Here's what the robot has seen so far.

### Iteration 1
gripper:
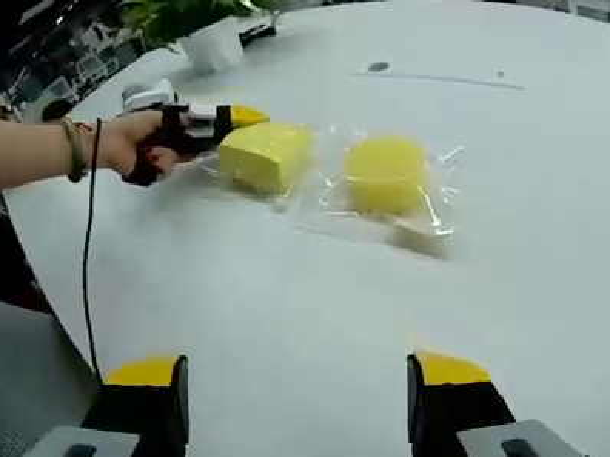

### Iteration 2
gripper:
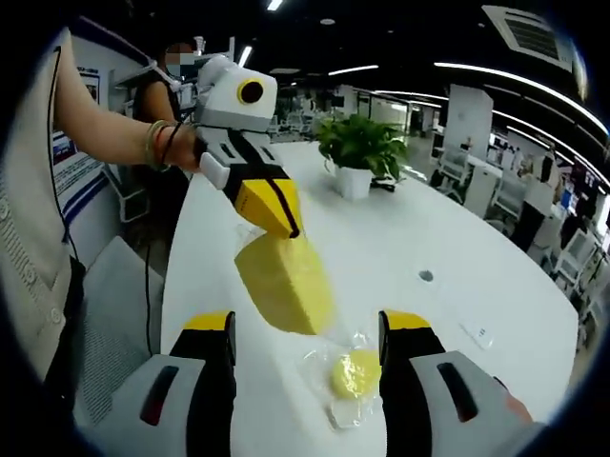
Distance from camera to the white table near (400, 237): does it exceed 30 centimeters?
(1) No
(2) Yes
2
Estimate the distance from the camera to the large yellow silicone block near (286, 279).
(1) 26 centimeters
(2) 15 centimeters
2
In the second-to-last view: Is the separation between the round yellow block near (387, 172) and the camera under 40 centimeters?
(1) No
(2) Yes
2
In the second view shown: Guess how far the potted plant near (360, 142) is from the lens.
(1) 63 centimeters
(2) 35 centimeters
1
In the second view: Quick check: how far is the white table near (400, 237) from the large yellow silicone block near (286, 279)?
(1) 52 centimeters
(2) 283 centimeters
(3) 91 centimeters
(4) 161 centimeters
1
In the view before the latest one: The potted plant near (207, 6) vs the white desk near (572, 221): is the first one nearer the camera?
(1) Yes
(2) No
2
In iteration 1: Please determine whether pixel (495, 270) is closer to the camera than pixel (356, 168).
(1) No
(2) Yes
2
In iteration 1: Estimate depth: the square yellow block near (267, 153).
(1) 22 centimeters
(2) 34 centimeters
2
